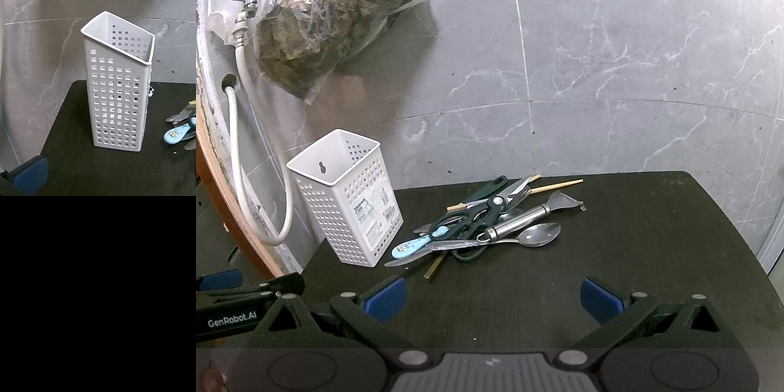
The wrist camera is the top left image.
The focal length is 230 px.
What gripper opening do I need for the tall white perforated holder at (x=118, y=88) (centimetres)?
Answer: around 7.2 cm
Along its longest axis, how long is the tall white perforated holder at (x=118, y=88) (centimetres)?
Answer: around 19.5 cm
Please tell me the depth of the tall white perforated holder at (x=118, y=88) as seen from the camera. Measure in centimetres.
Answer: around 26.0 cm
